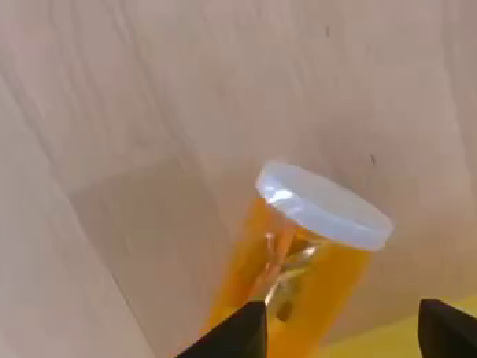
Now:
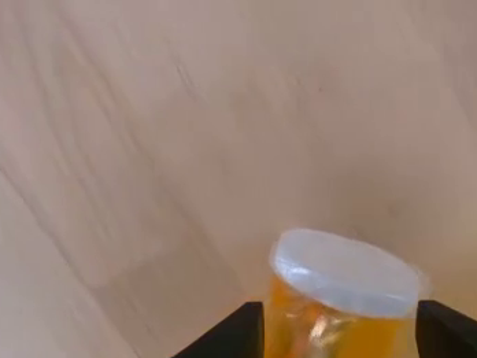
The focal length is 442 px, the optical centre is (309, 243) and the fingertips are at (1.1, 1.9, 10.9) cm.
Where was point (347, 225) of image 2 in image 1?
[327, 168]
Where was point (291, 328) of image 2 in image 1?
[267, 249]
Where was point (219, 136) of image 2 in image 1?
[221, 62]
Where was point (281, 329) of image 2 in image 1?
[257, 249]
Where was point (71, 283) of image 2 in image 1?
[51, 183]
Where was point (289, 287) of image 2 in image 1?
[270, 206]
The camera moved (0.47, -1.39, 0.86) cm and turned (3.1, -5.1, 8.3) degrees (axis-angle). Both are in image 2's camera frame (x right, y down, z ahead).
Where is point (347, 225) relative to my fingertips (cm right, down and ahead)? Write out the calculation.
Match in image 1: (327, 168)
Lens distortion: small
With the camera's turn undone = (327, 168) rotated by (-3.1, 5.1, -8.3) degrees = (357, 187)
Shift in y = 187 − 225 = -38 px
Pixels from centre = 187 − 243 = -56 px
Depth = (focal length × move down − pixels from centre × move ahead) / shift = (442 × (-1.39) − (-56) × 0.86) / (-38) = (-614.38 − (-48.16)) / (-38) = -566.22 / (-38) = 14.9 cm
Right of the camera = (x − centre x) × depth / focal length = (347 − 309) × 14.9 / 442 = 1.3 cm
Down from the camera = (y − centre y) × depth / focal length = (225 − 243) × 14.9 / 442 = -0.6 cm
From the fingertips = (right, down, depth) − fingertips = (1.3, -0.6, 14.9) − (1.1, 1.9, 10.9) = (0.2, -2.5, 4.0) cm
Between the fingers? no
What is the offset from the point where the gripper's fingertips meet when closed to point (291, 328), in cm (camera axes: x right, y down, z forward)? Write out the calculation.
Match in image 1: (267, 249)
Lens distortion: small
With the camera's turn undone = (267, 249) rotated by (-3.1, 5.1, -8.3) degrees = (309, 276)
Shift in y = 276 − 328 = -52 px
Pixels from centre = 276 − 243 = 33 px
Depth = (focal length × move down − pixels from centre × move ahead) / shift = (442 × (-1.39) − 33 × 0.86) / (-52) = (-614.38 − 28.38) / (-52) = -642.76 / (-52) = 12.4 cm
Right of the camera = (x − centre x) × depth / focal length = (291 − 309) × 12.4 / 442 = -0.5 cm
Down from the camera = (y − centre y) × depth / focal length = (328 − 243) × 12.4 / 442 = 2.4 cm
From the fingertips = (right, down, depth) − fingertips = (-0.5, 2.4, 12.4) − (1.1, 1.9, 10.9) = (-1.6, 0.5, 1.5) cm
Between the fingers? maybe
